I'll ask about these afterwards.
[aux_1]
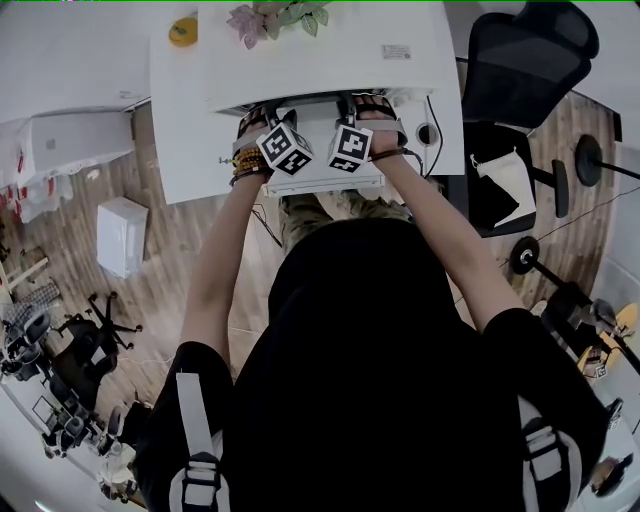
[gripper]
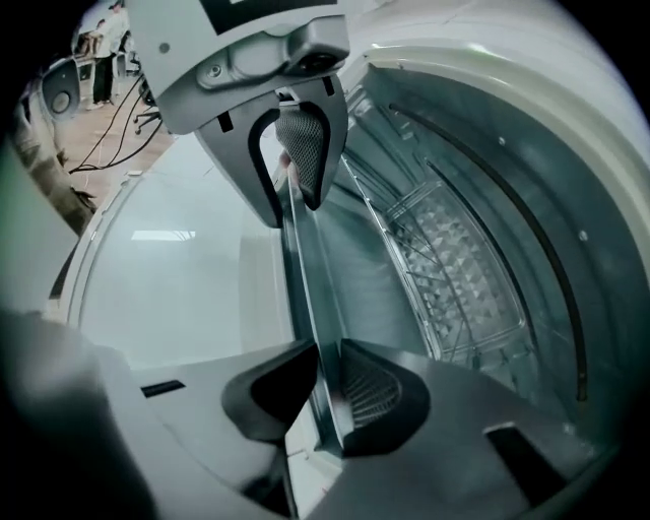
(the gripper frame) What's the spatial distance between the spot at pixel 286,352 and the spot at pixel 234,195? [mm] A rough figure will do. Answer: 232
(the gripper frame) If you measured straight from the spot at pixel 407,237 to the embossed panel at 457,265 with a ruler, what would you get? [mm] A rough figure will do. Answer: 112
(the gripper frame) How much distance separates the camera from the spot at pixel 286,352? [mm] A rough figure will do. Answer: 83
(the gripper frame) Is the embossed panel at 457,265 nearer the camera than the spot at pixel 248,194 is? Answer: No.
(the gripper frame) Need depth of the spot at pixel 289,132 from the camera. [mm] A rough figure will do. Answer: 103
